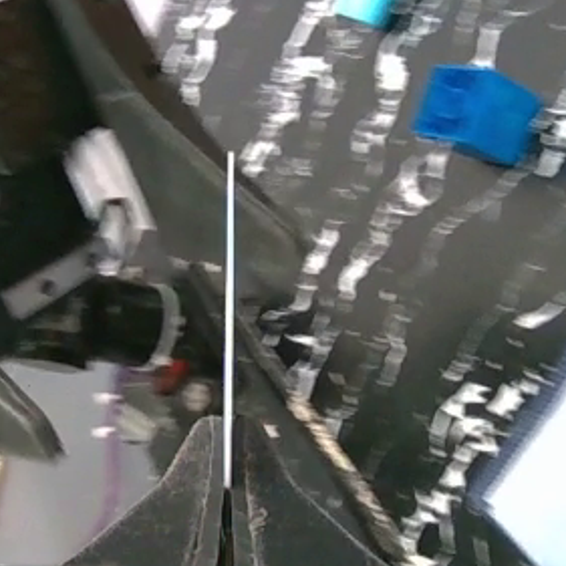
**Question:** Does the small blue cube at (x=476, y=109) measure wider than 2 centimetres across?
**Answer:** yep

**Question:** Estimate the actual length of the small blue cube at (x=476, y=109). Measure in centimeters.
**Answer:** 5.1

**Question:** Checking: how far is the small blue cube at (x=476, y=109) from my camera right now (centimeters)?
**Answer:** 33.4

